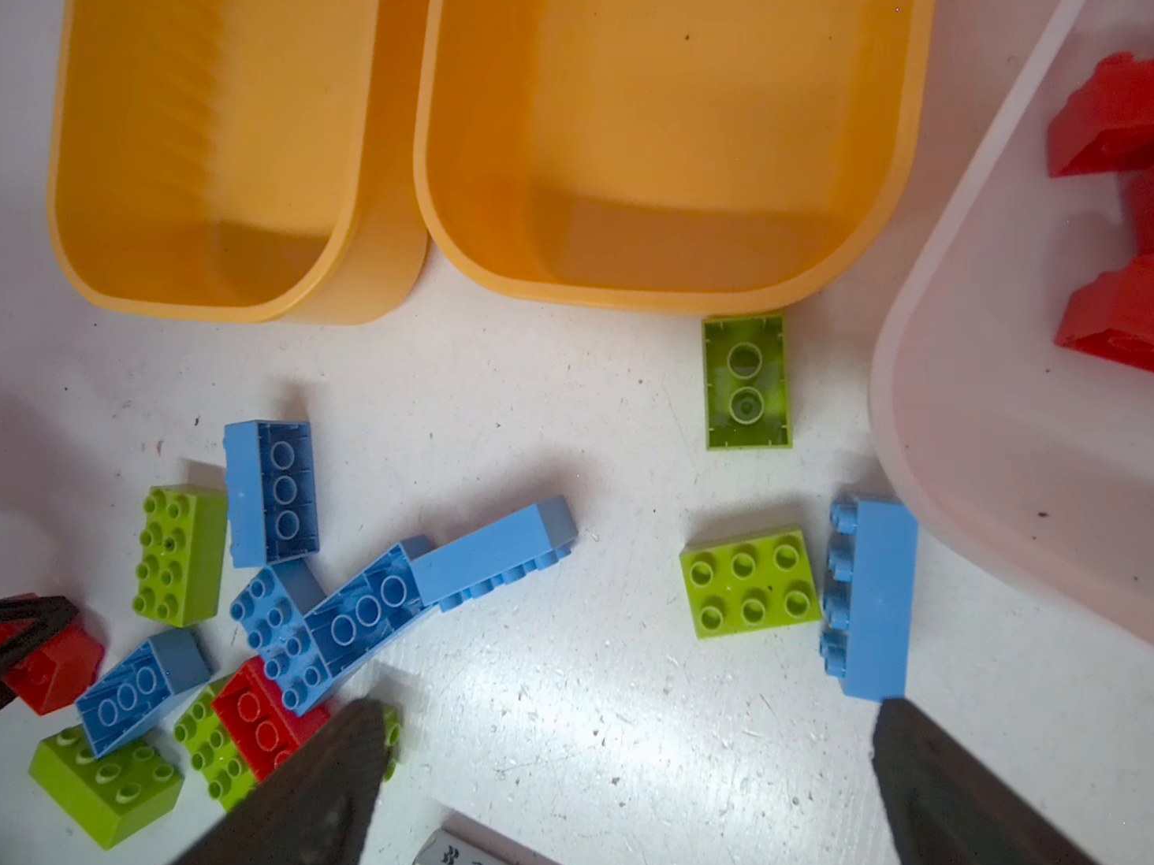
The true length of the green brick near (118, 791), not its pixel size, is 6 cm.
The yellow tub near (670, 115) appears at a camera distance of 23 cm.
